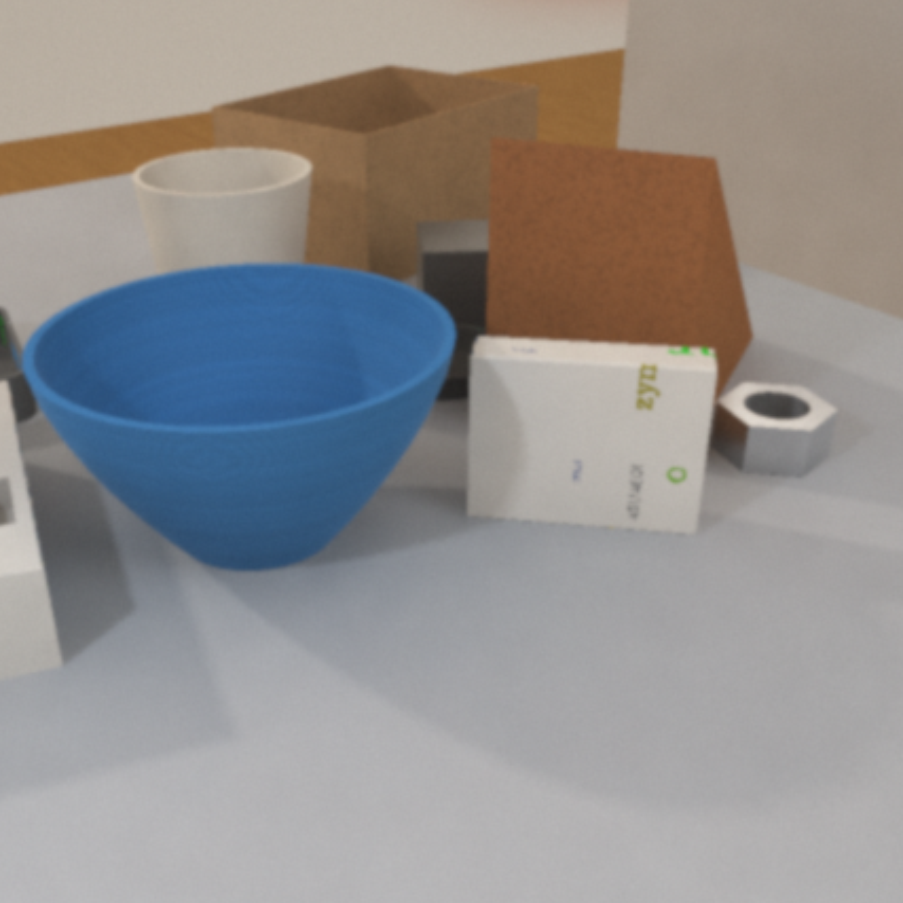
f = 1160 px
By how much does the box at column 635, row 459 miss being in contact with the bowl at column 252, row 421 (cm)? 0.8
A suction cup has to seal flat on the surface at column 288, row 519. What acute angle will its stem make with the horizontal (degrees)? 32
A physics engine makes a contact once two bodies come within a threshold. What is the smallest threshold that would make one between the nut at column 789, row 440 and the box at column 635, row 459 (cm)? 3.6
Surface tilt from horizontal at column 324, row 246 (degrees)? 90
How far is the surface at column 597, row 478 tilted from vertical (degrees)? 0
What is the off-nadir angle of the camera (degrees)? 62
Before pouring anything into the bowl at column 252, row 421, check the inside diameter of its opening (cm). 13.3
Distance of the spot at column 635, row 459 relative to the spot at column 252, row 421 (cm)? 14.4
